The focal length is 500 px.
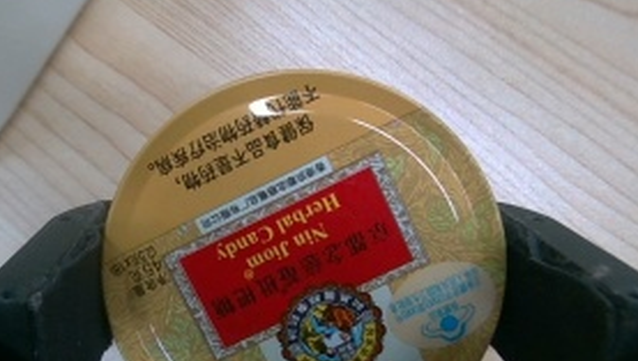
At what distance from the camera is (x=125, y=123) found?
157 mm

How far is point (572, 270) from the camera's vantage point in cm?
7.7

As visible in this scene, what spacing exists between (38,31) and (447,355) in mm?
135

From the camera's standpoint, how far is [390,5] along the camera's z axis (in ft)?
0.532

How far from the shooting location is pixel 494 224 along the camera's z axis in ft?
0.277

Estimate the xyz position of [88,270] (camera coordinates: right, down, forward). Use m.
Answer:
(-0.036, 0.014, 0.075)

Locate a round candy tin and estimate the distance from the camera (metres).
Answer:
(302, 267), 0.080 metres

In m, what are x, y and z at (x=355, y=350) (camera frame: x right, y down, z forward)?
(0.006, 0.028, 0.082)

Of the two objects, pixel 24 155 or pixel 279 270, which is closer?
pixel 279 270

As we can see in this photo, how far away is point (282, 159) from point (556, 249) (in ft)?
0.145

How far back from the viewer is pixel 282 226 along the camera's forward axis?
7.9 cm

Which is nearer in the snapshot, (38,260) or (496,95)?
(38,260)

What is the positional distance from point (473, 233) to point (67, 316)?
6.4 centimetres

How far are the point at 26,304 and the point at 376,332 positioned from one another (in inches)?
2.07

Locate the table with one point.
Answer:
(576, 67)

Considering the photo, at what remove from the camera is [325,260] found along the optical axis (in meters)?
0.080

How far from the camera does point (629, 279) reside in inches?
2.89

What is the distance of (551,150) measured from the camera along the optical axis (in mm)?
169
